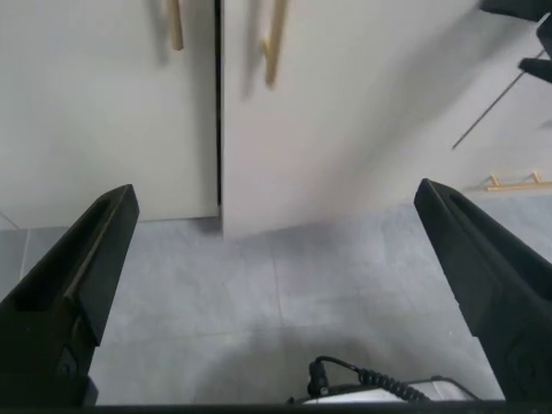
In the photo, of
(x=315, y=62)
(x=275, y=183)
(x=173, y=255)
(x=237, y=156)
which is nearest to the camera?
(x=315, y=62)

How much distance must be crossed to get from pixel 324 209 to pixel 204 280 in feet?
1.01

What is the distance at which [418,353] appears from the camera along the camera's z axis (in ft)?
2.70

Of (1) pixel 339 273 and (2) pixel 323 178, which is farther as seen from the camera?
(1) pixel 339 273

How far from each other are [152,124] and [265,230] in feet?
1.47

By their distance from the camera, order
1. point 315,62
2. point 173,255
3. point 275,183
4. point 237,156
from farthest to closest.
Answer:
point 173,255 > point 275,183 > point 237,156 > point 315,62

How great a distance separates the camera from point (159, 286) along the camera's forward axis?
801 mm

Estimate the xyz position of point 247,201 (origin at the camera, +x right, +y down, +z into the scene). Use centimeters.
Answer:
(-5.7, -1.0, 74.5)

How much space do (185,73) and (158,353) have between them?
57.1 cm

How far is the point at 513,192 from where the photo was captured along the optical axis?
0.87 metres

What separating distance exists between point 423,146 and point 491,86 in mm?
141

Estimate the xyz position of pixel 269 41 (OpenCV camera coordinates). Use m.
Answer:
(-0.007, -0.165, 0.378)

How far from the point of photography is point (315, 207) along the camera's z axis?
0.81 m

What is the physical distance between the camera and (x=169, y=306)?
789 millimetres

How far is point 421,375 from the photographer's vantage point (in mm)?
808

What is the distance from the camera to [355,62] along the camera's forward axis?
0.45 meters

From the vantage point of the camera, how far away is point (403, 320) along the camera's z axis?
854 mm

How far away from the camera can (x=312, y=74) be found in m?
0.46

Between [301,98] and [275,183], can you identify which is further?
[275,183]

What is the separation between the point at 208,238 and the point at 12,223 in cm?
39.3

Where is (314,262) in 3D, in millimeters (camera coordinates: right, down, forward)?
(88, 129, 879)

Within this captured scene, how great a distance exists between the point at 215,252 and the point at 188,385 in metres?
0.28

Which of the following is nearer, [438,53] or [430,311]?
[438,53]
